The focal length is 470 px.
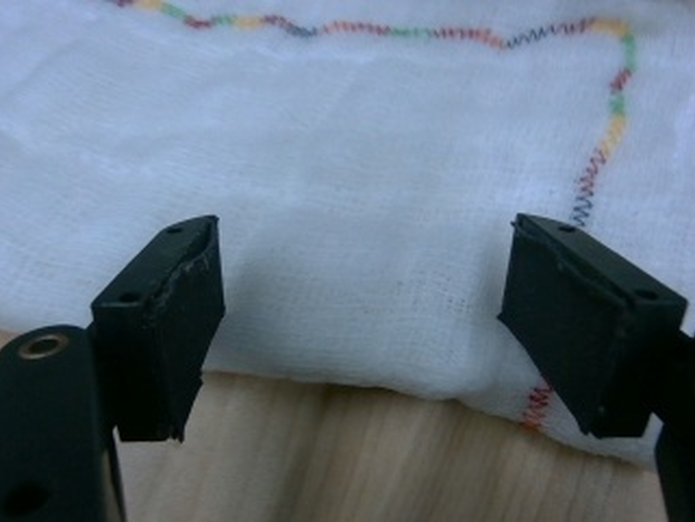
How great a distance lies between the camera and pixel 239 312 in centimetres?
9.6

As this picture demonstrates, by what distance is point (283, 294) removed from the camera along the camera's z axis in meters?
0.10

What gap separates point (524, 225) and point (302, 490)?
0.07m

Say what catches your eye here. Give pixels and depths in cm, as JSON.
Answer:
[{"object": "cloth", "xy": [309, 131], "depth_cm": 11.6}]

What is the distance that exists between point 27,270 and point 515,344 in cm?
10.5

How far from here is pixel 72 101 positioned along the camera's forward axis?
0.12 m

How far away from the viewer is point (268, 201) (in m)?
0.11

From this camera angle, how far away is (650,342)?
0.07 m

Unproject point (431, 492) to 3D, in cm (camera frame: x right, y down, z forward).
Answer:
(1.7, 4.9, 9.9)

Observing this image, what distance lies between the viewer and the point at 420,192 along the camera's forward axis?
10.9 cm

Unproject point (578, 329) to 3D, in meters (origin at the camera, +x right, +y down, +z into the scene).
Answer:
(0.036, 0.011, 0.075)

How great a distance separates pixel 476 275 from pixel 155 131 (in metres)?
0.09

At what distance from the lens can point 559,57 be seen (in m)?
0.13

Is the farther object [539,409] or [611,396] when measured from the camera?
[539,409]

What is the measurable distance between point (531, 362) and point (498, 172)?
0.146 ft

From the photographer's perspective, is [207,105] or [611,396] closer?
[611,396]

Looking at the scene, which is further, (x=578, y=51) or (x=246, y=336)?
(x=578, y=51)

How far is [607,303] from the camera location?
0.07 m
